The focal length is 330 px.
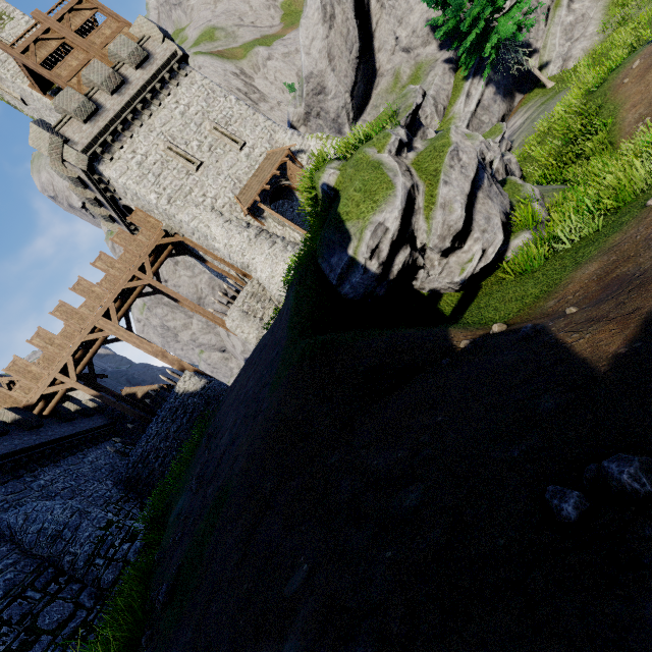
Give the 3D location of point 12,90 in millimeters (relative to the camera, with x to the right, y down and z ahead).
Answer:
(-23047, -17351, 23984)

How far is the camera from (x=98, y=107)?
66.0 feet

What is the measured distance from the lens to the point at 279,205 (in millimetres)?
29375

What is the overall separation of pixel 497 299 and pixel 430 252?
79.7 inches

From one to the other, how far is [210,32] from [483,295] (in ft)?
220

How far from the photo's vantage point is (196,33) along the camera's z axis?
54.2m

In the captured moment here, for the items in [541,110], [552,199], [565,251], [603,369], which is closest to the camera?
[603,369]

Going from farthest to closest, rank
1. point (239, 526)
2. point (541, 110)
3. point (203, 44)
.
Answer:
1. point (203, 44)
2. point (541, 110)
3. point (239, 526)

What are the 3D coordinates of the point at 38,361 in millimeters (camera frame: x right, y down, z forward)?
(-17863, 2182, 20234)

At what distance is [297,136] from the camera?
76.4ft

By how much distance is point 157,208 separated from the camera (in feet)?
69.6

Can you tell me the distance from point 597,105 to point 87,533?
2727 cm

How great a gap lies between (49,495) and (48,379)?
8196 millimetres

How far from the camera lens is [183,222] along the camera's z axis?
21156 mm

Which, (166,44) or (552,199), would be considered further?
(166,44)

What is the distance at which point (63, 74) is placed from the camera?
2077 centimetres

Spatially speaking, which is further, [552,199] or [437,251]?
[552,199]

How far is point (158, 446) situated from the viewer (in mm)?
20281

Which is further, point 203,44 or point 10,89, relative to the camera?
point 203,44

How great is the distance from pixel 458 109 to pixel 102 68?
2396cm

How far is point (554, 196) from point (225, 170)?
19250 mm

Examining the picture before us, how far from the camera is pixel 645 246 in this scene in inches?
215

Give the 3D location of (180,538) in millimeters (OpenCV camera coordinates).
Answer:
(-3533, 5169, 7934)
